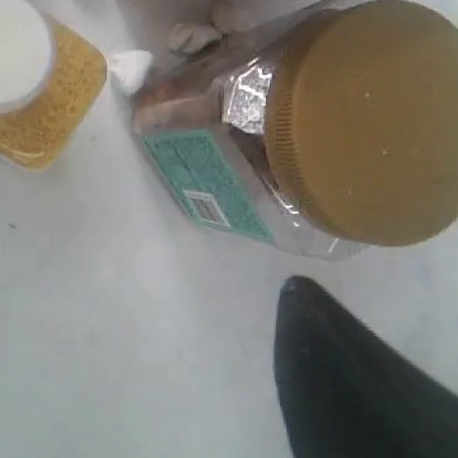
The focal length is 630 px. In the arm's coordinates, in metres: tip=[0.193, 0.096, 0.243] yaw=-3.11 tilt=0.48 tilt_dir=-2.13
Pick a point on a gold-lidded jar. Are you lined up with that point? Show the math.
Gold-lidded jar: pixel (330, 120)
Spot straight below the gripper: (7, 221)
Error right in the picture ≈ 0.096 m
Error up in the picture ≈ 0.048 m
Picture right, in the arm's axes = (cos(yaw), sin(yaw)) = (cos(-3.11), sin(-3.11)) = (-1.000, -0.032)
Picture up, in the arm's axes = (-sin(yaw), cos(yaw)) = (0.032, -1.000)
Move = error right · picture right + error up · picture up = 0.096 · (-1.000, -0.032) + 0.048 · (0.032, -1.000) = (-0.094, -0.051) m
New position = tip + move = (0.193, 0.096) + (-0.094, -0.051) = (0.099, 0.045) m
Length of the move = √((-0.094)² + (-0.051)²) = 0.107 m
Lined up (within 0.02 m)? 0.107 ≥ 0.02, so no
